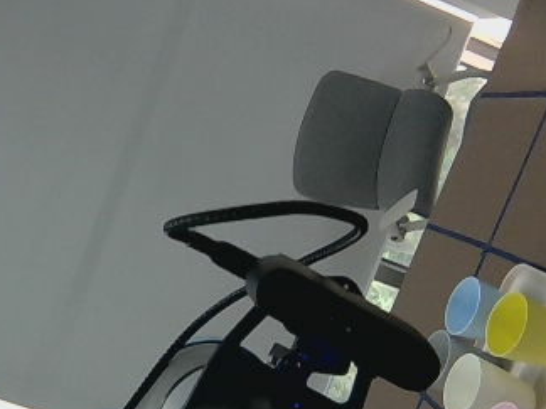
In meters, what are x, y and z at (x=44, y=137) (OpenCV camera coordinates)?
(-0.680, -0.202, 2.298)

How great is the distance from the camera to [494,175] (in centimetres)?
125.6

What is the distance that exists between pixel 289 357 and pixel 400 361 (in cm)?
4.7

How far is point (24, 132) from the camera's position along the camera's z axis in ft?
7.506

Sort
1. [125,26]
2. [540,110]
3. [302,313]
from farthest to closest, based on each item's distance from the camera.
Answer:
[125,26] > [540,110] > [302,313]

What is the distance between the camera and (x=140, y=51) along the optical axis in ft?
7.612

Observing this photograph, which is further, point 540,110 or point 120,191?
point 120,191

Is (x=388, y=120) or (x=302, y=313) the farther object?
(x=388, y=120)

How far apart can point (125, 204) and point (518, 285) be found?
149.8cm

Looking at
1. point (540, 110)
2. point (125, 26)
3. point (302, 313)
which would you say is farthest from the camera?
point (125, 26)

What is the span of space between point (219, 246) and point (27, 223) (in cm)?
210.6

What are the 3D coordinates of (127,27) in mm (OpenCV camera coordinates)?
(-430, -522, 2309)

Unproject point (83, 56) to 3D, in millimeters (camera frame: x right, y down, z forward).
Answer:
(-560, -439, 2296)

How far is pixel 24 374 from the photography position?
7.706 ft

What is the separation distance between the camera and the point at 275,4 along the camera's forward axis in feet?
7.782

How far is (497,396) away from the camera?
0.917 meters

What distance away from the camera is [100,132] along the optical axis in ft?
7.612

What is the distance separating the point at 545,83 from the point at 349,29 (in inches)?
49.49

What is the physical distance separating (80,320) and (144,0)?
0.983 m

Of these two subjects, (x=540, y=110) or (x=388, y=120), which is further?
(x=388, y=120)

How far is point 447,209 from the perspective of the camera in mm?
1369

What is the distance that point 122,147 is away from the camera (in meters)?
2.333

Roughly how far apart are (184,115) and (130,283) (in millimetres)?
540
